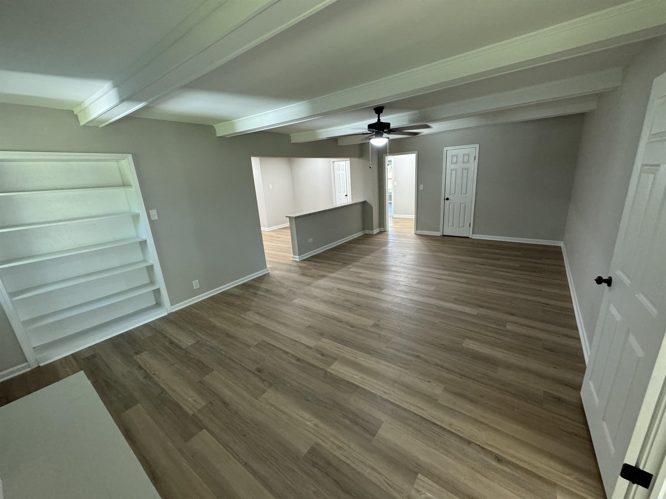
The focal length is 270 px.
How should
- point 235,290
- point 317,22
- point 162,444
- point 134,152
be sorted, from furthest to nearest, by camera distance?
point 235,290, point 134,152, point 162,444, point 317,22

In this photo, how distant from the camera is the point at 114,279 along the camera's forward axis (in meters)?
3.18

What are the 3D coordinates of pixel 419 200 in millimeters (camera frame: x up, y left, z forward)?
(1211, -2159, 6605)

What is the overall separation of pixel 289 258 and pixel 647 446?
4.88 m

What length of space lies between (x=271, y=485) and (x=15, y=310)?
9.26 ft

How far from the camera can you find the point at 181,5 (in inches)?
47.3

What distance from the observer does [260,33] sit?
1.18m

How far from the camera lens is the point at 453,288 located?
12.1 feet

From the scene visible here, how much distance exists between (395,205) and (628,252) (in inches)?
309

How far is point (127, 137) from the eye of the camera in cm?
290

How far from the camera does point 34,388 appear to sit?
2.28 m

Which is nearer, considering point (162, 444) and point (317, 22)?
point (317, 22)

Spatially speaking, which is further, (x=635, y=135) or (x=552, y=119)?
(x=552, y=119)

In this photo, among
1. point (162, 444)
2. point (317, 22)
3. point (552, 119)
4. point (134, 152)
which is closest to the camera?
point (317, 22)

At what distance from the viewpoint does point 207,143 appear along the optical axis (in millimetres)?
3605

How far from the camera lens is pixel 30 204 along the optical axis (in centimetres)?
253

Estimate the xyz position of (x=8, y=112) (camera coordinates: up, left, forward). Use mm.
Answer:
(1150, 2718, 2225)

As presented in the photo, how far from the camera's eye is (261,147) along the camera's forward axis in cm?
428

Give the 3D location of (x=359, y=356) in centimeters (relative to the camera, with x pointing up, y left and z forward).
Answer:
(-98, -25, 244)

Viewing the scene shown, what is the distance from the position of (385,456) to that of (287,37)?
2.50 meters

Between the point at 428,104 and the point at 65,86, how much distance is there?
3.50m

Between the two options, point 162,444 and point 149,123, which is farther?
point 149,123

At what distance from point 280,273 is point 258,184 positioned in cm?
419
